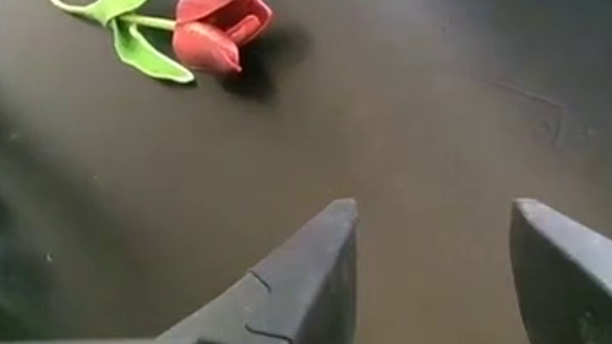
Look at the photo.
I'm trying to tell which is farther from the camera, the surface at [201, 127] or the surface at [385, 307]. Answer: The surface at [201, 127].
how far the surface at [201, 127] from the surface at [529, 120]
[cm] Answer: About 15.8 cm.
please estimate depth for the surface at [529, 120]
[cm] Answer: About 18.7 cm.
